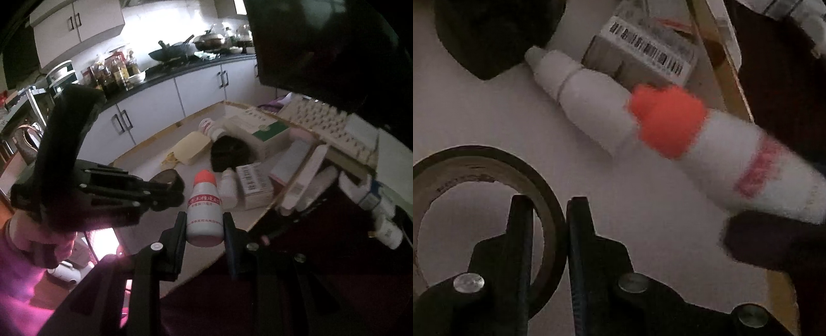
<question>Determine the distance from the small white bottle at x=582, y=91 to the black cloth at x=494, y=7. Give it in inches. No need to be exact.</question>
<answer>2 inches</answer>
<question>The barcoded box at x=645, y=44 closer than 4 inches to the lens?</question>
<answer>No</answer>
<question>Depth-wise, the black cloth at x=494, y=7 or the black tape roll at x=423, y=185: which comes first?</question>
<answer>The black tape roll</answer>
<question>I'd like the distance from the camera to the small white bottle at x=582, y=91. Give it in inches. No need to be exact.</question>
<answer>6 inches</answer>
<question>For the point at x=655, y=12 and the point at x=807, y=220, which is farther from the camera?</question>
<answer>The point at x=655, y=12</answer>
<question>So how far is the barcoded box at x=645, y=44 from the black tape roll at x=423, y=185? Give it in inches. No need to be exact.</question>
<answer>4 inches</answer>
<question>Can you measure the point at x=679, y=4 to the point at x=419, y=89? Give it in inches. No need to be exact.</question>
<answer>5 inches</answer>
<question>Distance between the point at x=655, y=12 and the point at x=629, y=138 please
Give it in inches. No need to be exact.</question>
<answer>3 inches</answer>
